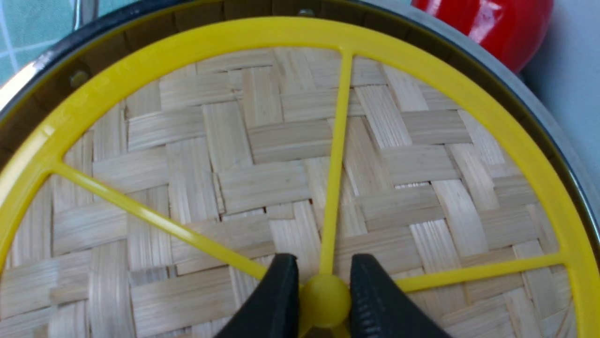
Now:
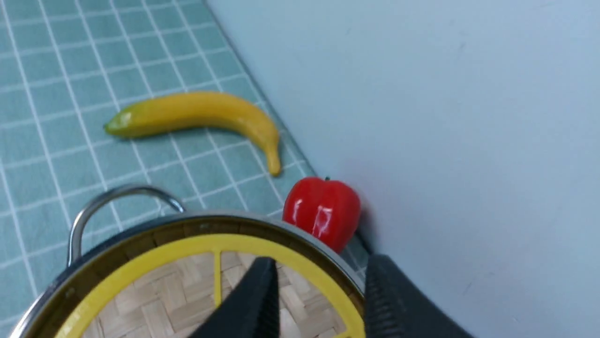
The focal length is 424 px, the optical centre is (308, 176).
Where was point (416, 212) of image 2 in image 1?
out of view
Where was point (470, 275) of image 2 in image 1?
out of view
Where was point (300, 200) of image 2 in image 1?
out of view
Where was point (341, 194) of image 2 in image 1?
out of view
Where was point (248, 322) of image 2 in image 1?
on the gripper
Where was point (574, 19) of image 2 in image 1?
out of view
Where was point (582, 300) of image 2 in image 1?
out of view
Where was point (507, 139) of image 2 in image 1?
out of view
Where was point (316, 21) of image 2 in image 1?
out of view
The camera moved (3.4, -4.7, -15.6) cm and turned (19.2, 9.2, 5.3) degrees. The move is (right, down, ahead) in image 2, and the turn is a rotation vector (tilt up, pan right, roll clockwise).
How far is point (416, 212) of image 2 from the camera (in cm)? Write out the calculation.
In image 1: out of view, so can't triangulate
Depth ≈ 37.0 cm
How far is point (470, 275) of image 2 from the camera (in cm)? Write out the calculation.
In image 1: out of view, so can't triangulate
Depth ≈ 33.7 cm
